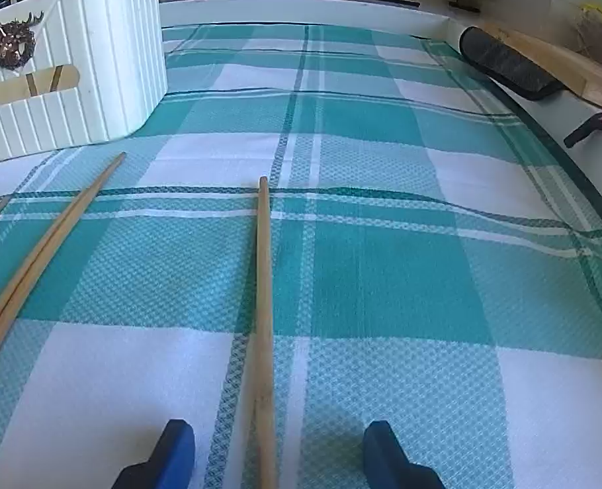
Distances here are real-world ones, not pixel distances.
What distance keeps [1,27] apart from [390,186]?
28.0 cm

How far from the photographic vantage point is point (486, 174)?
250mm

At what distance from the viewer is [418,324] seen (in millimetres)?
151

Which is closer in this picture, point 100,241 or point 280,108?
point 100,241

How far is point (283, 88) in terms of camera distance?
35.1 cm

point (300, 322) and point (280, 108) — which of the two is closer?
point (300, 322)

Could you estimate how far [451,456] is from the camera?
0.363 ft

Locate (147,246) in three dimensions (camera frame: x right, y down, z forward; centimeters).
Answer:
(-7.1, -0.1, 18.1)

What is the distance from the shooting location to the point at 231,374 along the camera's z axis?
0.429 feet

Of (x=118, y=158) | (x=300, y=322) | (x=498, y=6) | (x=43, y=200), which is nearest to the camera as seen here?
(x=300, y=322)

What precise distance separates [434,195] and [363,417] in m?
0.144

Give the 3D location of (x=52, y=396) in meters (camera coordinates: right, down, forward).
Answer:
(-0.089, 0.050, 0.117)

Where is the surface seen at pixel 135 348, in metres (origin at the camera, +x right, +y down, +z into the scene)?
(-0.060, 0.037, 0.136)

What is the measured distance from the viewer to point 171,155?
249 millimetres

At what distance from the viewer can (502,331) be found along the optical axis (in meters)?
0.150

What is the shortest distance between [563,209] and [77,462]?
0.949 feet

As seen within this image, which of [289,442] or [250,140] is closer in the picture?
[289,442]

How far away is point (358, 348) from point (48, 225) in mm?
175

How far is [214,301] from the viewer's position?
15.6 cm

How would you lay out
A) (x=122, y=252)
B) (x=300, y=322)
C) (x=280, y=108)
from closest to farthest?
(x=300, y=322) < (x=122, y=252) < (x=280, y=108)

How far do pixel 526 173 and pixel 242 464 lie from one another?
0.264 meters

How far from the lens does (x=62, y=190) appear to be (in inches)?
8.62

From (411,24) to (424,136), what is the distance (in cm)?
43.1
